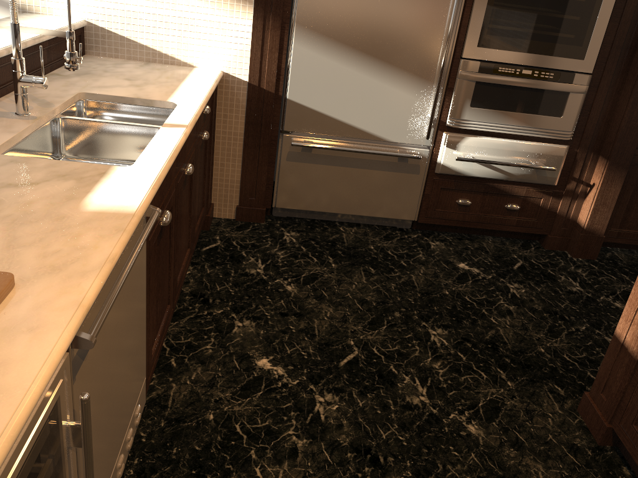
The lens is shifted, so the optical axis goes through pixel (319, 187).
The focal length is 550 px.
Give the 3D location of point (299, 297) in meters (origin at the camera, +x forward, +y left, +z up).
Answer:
(2.73, 0.09, -0.55)

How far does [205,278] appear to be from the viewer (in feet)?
9.09

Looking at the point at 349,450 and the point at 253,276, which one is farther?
the point at 253,276

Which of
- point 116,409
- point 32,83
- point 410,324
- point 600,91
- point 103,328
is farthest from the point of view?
point 600,91

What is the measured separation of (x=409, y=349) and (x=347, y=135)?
1293 millimetres

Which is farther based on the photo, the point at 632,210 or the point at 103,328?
the point at 632,210

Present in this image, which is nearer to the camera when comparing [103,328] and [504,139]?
[103,328]

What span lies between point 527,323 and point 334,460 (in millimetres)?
1357

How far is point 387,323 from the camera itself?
2.62 metres

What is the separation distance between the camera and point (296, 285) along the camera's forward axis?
2.82 metres

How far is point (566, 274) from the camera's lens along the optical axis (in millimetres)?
3276

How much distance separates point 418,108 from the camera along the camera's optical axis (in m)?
3.16

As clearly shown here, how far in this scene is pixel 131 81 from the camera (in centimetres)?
258

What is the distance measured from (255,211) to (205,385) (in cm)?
139

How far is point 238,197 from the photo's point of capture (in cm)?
334

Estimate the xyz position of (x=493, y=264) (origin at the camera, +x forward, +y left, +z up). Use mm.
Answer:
(3278, -1038, -464)

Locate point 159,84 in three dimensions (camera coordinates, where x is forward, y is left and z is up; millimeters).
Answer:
(2589, 749, 481)

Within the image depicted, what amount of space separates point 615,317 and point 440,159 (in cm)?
126

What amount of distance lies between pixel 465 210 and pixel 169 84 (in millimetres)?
1935

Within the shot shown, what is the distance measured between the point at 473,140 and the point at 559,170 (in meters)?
0.58

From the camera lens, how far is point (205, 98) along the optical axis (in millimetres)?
2489

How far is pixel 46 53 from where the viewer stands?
2.51 meters

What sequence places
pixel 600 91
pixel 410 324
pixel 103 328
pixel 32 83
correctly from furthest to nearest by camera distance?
pixel 600 91, pixel 410 324, pixel 32 83, pixel 103 328
